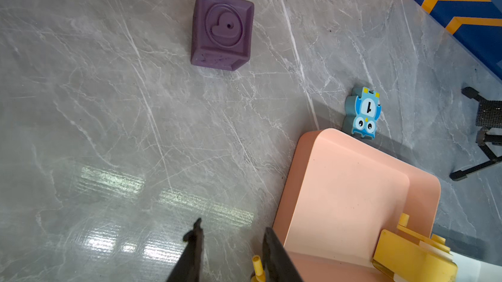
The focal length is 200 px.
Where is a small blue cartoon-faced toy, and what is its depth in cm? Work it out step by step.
Position in the image: (362, 103)
Edge pixels: (359, 134), (366, 87)
Size in the image = sqrt((366 - 359)^2 + (134 - 87)^2) = 48 px
Real size: about 6.7 cm
Depth = focal length * real size / size in the image = 200 * 6.7 / 48 = 27.9 cm
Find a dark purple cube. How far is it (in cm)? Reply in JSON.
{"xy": [222, 21], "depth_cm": 19.4}
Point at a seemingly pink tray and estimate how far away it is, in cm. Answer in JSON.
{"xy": [350, 189], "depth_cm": 32.0}
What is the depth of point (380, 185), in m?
0.341
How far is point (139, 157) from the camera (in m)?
0.223
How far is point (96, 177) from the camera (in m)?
0.211
